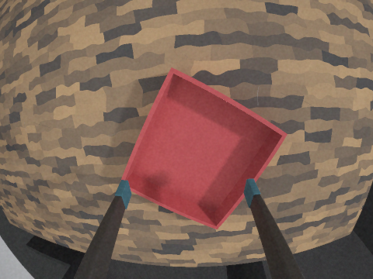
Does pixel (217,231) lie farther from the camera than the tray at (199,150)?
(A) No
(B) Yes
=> B
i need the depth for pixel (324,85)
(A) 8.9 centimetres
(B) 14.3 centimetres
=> B
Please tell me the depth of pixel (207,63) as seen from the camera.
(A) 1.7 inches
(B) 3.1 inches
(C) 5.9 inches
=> C
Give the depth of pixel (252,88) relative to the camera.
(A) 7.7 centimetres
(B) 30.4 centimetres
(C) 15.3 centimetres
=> C
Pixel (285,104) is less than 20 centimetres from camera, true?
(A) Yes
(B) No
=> A
